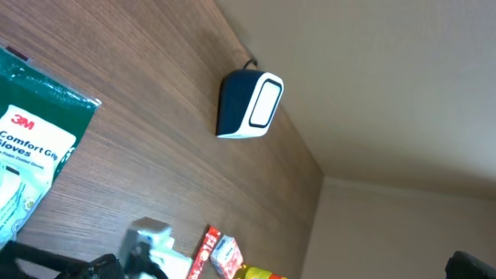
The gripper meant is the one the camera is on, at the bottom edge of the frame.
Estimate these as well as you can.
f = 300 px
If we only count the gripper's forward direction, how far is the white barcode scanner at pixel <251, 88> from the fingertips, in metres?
The forward offset of the white barcode scanner at pixel <251, 88> from the gripper's fingertips along the gripper's axis is 0.399 metres.
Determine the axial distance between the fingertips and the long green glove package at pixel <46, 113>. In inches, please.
The approach-axis offset between the TCP and the long green glove package at pixel <46, 113> is 7.3 inches.
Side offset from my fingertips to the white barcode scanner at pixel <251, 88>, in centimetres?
The lateral move that lines the hand up with the white barcode scanner at pixel <251, 88> is 6.3 centimetres left.
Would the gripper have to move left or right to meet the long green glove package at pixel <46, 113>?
To bring the tool in line with the long green glove package at pixel <46, 113>, nudge it left.
